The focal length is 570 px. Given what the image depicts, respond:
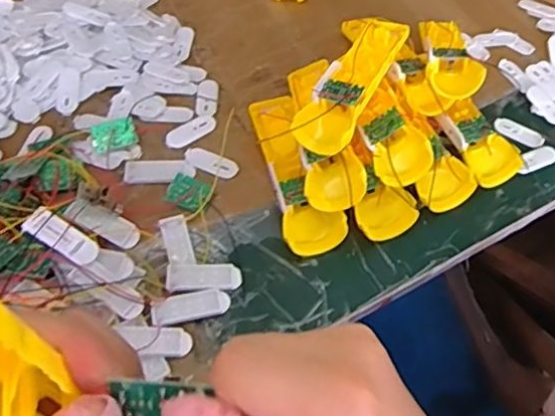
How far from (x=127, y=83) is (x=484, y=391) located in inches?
38.02

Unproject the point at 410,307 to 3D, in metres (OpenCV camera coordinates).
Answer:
(0.283, 0.210, 1.199)

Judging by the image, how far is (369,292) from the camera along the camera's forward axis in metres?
0.474

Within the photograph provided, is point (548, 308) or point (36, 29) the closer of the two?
point (36, 29)

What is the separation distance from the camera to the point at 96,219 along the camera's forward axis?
1.589ft

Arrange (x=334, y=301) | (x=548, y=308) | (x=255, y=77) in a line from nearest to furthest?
1. (x=334, y=301)
2. (x=255, y=77)
3. (x=548, y=308)

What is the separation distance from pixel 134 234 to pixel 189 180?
6.3 centimetres

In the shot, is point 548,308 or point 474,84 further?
point 548,308

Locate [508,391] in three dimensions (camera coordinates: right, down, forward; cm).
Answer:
(41.4, 32.8, 100.9)

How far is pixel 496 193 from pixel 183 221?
0.283 meters

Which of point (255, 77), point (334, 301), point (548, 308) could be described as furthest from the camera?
point (548, 308)

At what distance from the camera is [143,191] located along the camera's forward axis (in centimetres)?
52.2

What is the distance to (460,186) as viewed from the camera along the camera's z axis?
49.5cm

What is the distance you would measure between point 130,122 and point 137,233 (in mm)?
109

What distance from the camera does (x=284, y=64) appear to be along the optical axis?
1.986 ft

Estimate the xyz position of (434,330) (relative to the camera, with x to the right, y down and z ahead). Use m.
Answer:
(0.335, 0.258, 1.201)

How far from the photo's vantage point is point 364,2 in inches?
25.74

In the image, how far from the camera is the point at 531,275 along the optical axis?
947 mm

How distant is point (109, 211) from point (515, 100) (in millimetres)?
407

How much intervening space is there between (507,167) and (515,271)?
1.733ft

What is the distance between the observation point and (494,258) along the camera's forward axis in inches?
39.56

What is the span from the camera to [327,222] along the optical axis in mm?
486

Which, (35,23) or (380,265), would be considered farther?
(35,23)
